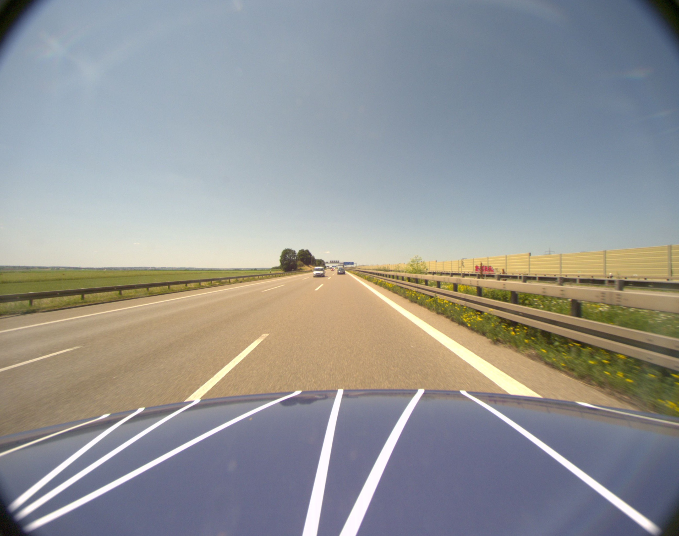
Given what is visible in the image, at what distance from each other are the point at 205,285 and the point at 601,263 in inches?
1635

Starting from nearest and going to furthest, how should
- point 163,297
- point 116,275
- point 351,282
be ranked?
1. point 163,297
2. point 351,282
3. point 116,275

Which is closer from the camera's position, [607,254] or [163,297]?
[163,297]

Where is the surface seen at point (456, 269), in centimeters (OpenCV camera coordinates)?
(2818, -14, 5793)

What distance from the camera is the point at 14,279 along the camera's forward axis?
4968 cm

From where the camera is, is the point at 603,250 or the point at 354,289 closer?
the point at 354,289

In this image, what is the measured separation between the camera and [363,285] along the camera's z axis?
21.0 meters

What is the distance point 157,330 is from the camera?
6871 millimetres

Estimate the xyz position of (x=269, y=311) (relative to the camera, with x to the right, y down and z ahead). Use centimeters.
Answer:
(-283, 163, 949)

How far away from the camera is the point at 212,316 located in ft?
28.7

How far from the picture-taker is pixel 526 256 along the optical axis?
3614cm

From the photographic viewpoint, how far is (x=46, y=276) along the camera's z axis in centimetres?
5672

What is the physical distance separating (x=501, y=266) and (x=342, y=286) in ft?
116

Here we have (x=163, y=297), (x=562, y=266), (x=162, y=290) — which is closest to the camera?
(x=163, y=297)

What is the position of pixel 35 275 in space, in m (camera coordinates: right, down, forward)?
(-74.56, 1.23, 58.17)

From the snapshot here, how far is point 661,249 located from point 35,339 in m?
39.2

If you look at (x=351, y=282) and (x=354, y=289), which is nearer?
(x=354, y=289)

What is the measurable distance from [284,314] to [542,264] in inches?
1536

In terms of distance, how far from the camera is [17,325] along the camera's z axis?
315 inches

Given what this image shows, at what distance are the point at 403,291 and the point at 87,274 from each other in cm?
9535

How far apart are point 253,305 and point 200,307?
256 cm

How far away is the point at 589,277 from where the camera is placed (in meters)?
27.1

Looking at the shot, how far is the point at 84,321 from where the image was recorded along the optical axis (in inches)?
332
